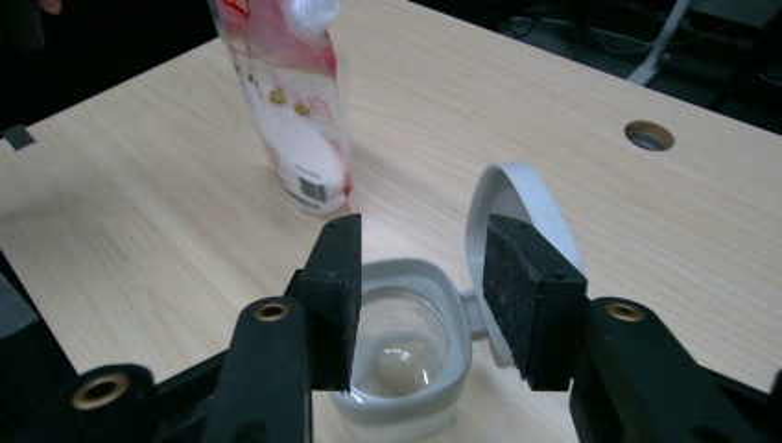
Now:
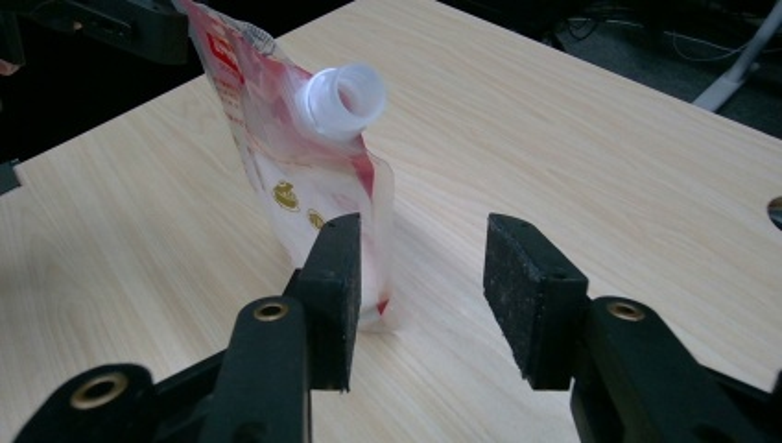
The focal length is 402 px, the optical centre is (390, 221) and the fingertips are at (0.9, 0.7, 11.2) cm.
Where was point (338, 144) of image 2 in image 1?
[314, 38]
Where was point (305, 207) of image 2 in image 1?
[292, 102]
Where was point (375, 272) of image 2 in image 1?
[340, 156]
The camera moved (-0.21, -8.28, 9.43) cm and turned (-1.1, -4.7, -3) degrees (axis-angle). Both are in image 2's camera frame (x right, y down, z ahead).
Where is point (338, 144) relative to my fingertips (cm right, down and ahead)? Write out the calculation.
Match in image 1: (314, 38)
Lens distortion: small
With the camera's turn undone = (314, 38) rotated by (1.1, 4.7, 3) degrees = (357, 28)
Parallax in y = 28 - 144 = -116 px
Pixels from centre = 28 - 221 = -193 px
Depth = (focal length · move down - pixels from centre · move ahead) / parallax = (402 · (-8.28) - (-193) · 9.43) / (-116) = (-3328.56 - (-1819.99)) / (-116) = -1508.57 / (-116) = 13.0 cm
Right of the camera = (x - centre x) · depth / focal length = (338 - 390) · 13.0 / 402 = -1.7 cm
Down from the camera = (y - centre y) · depth / focal length = (144 - 221) · 13.0 / 402 = -2.5 cm
From the fingertips = (right, down, depth) - fingertips = (-1.7, -2.5, 13.0) - (0.9, 0.7, 11.2) = (-2.6, -3.2, 1.8) cm
Between the fingers? no
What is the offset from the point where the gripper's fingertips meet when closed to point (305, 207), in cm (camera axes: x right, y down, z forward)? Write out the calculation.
Match in image 1: (292, 102)
Lens distortion: small
With the camera's turn undone = (292, 102) rotated by (1.1, 4.7, 3) degrees = (332, 91)
Parallax in y = 91 - 207 = -116 px
Pixels from centre = 91 - 221 = -130 px
Depth = (focal length · move down - pixels from centre · move ahead) / parallax = (402 · (-8.28) - (-130) · 9.43) / (-116) = (-3328.56 - (-1225.9)) / (-116) = -2102.66 / (-116) = 18.1 cm
Right of the camera = (x - centre x) · depth / focal length = (305 - 390) · 18.1 / 402 = -3.8 cm
Down from the camera = (y - centre y) · depth / focal length = (207 - 221) · 18.1 / 402 = -0.6 cm
From the fingertips = (right, down, depth) - fingertips = (-3.8, -0.6, 18.1) - (0.9, 0.7, 11.2) = (-4.7, -1.3, 6.9) cm
Between the fingers? no
